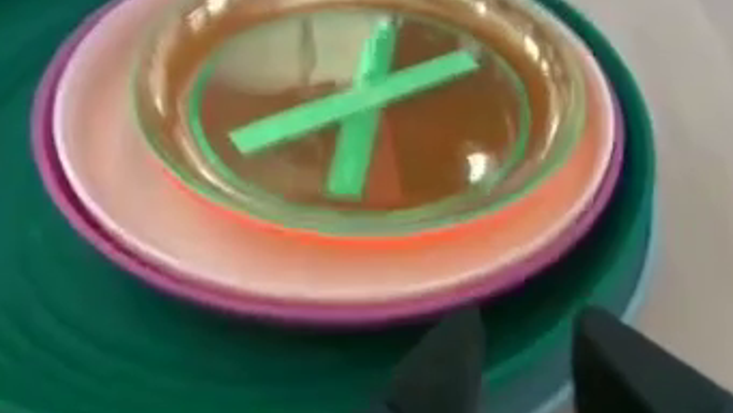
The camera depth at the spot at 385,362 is seven inches.
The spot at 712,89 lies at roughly twelve inches from the camera.
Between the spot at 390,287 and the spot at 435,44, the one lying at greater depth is the spot at 435,44.
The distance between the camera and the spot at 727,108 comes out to twelve inches.
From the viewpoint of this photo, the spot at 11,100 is eleven inches away.
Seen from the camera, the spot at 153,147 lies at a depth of nine inches.
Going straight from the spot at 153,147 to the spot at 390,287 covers four inches.
